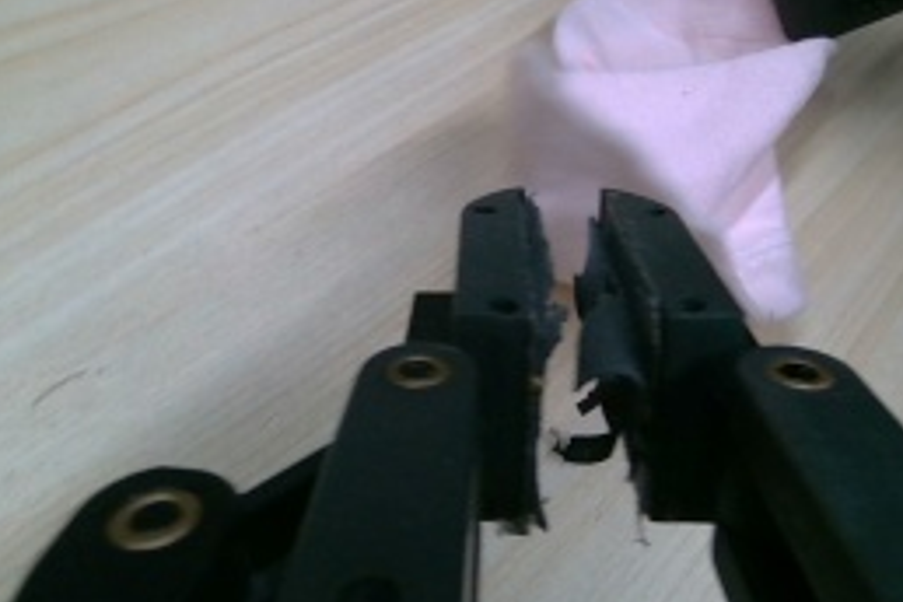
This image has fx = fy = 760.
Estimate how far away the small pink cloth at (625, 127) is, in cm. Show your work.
Real span ~ 6.2 cm
Endpoints: (517, 116), (771, 144)
Apparent span = sqrt((771 - 517)**2 + (144 - 116)**2) = 256 px
Distance = focal length * real span / apparent span = 760 * 6.2 / 256 = 18.4 cm
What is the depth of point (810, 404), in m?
0.07
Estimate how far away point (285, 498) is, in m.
0.07
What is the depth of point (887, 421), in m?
0.06
